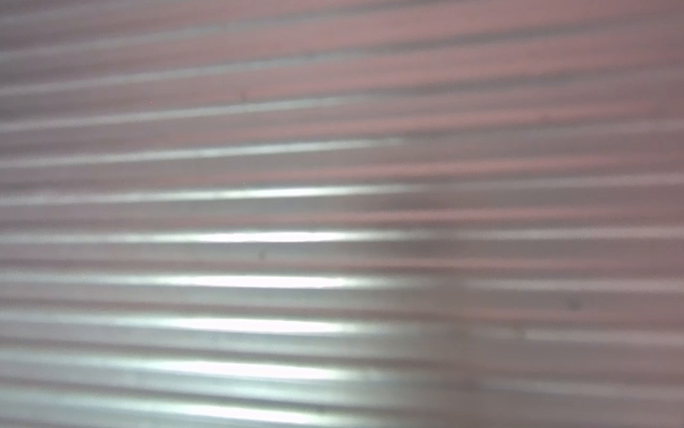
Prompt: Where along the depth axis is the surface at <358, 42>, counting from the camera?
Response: approximately 107 mm

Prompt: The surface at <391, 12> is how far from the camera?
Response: approximately 107 mm

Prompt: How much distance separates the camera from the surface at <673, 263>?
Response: approximately 88 mm

